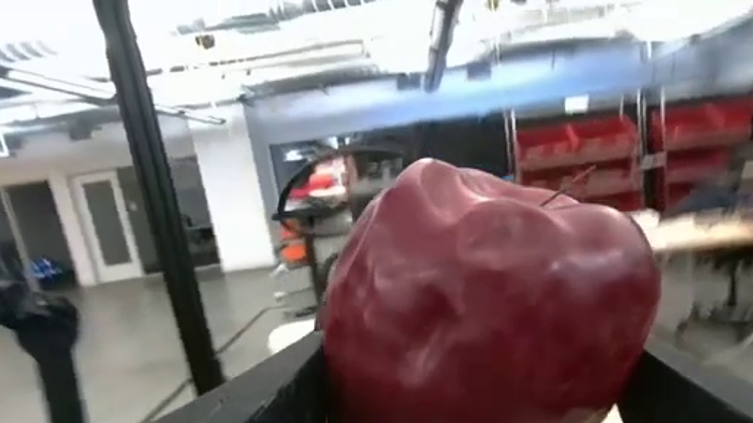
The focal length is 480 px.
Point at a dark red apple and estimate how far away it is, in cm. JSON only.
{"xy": [493, 294], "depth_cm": 7.7}
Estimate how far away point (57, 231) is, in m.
4.945
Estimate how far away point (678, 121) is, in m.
4.281
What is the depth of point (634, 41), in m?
4.660
